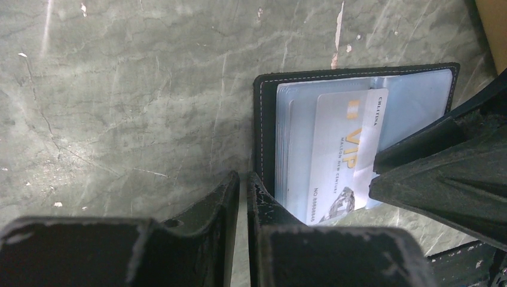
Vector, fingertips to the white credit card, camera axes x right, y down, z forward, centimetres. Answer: (6.3, -3.4, 0.2)
